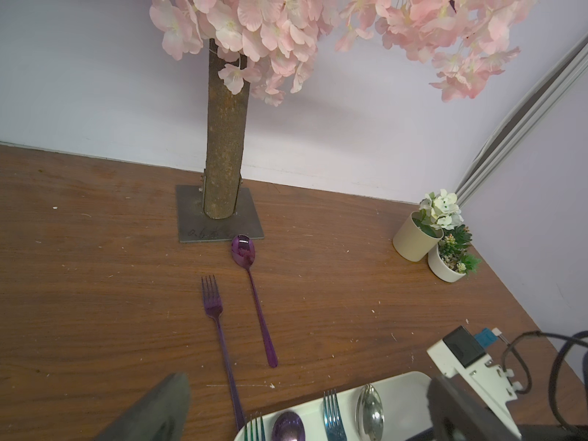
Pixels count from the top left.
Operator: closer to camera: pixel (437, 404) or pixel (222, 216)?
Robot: I'd say pixel (437, 404).
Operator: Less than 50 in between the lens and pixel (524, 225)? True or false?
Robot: True
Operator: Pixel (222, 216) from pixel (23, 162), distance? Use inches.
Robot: Close to 14.0 in.
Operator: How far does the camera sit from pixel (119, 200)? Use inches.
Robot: Estimated at 18.5 in.
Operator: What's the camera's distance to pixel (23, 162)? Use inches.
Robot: 18.7 in.
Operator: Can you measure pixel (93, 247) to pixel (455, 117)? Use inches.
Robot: Looks like 33.9 in.
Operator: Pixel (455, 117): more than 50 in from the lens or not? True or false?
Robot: False
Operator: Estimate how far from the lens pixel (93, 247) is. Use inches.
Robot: 15.3 in.
